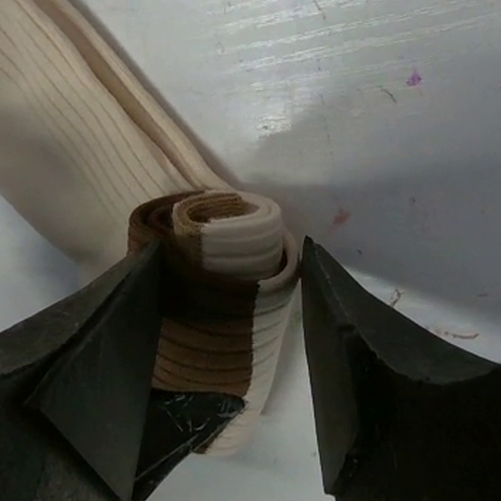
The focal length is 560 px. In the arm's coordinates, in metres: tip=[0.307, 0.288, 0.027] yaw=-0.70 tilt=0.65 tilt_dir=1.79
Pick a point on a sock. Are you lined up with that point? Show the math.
Sock: pixel (229, 280)
Going straight down, the gripper lands at: (231, 257)
Offset right in the image: about 0.006 m
Offset up in the image: about 0.001 m
Image right, in the arm's axes = (cos(yaw), sin(yaw)) = (cos(-0.70), sin(-0.70)) = (0.765, -0.644)
Image up, in the arm's axes = (-sin(yaw), cos(yaw)) = (0.644, 0.765)
Move = offset right * image right + offset up * image up = 0.006 * (0.765, -0.644) + 0.001 * (0.644, 0.765) = (0.005, -0.003) m
Goal = tip + move = (0.307, 0.288) + (0.005, -0.003) = (0.312, 0.285) m
Distance to move = sqrt(0.005^2 + (-0.003)^2) = 0.006 m
Lined up (within 0.02 m)? 0.006 < 0.02, so yes
